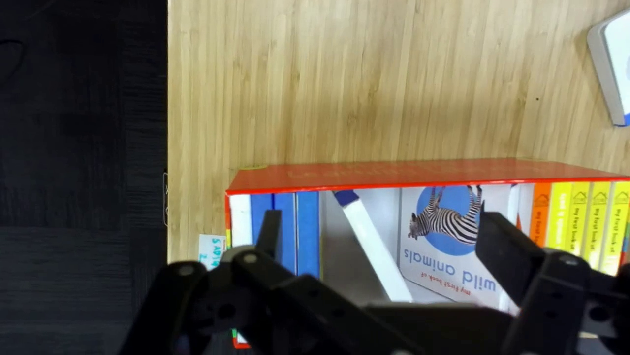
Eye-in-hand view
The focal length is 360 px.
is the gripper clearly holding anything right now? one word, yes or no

No

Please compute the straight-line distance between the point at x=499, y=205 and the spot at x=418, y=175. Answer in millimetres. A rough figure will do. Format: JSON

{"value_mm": 56}

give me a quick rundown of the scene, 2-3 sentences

A red-edged box set of small children's books sits on a light wood surface, with some spines showing and one book lying cover-out in the gap. Black gripper fingers reach in from the bottom of the frame. The left side is a dark floor-like area, and part of a white object shows at the upper right.

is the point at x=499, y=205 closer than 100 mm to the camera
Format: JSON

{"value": false}

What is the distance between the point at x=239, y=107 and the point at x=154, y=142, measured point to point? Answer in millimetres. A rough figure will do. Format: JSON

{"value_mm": 892}

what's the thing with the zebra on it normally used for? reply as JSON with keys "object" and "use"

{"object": "children's board book", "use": "teaching young kids about wild animals"}

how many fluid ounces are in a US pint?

There are 16 US fluid ounces in a US pint.

